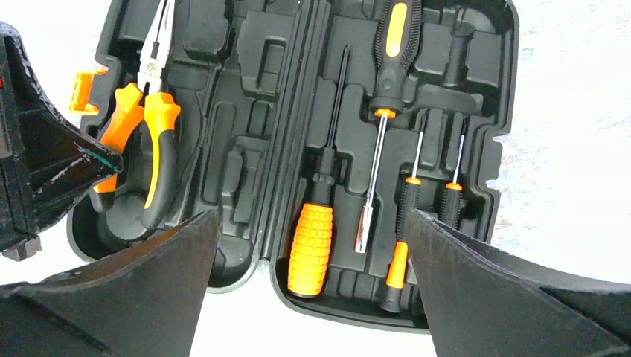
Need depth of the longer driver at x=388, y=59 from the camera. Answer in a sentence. The z-distance from the camera to the longer driver at x=388, y=59 is 22.9 cm.
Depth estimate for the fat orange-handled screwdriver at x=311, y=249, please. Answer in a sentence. The depth of the fat orange-handled screwdriver at x=311, y=249 is 21.9 cm.
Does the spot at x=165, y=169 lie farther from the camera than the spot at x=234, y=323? no
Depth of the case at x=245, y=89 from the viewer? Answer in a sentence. The z-distance from the camera to the case at x=245, y=89 is 24.3 cm.
